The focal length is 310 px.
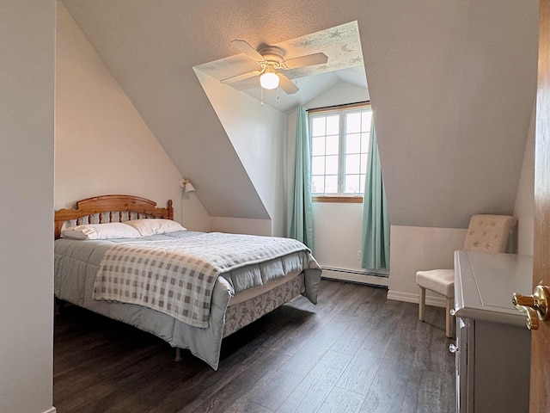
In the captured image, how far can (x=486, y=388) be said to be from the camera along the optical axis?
102 cm

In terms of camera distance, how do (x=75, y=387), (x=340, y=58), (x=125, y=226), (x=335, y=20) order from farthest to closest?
(x=125, y=226) > (x=340, y=58) > (x=335, y=20) > (x=75, y=387)

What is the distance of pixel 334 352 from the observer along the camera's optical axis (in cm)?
236

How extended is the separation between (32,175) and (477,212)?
3.68 meters

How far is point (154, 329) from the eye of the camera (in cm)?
224

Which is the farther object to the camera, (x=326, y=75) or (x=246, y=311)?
(x=326, y=75)

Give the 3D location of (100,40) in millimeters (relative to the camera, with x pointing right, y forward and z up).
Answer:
(-1887, 3334, 1794)

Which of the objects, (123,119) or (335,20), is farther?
(123,119)

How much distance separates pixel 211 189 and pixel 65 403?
320 cm

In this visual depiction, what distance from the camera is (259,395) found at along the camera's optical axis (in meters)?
1.82

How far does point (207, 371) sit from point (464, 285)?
166cm

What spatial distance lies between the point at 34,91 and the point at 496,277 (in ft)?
7.59

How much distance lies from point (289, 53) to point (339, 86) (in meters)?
1.85

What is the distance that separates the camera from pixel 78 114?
3357 millimetres

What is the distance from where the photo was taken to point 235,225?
196 inches

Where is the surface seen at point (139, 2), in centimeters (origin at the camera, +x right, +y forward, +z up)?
(-115, 262, 173)

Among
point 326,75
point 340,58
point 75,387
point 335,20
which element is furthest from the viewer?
point 326,75

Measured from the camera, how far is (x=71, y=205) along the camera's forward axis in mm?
3326

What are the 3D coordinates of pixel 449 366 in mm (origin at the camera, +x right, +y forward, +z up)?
(1217, 2150, -1115)

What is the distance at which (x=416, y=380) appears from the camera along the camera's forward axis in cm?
199

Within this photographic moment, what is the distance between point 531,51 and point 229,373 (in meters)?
2.92

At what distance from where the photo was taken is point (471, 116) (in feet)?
8.32

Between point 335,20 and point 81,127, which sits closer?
point 335,20
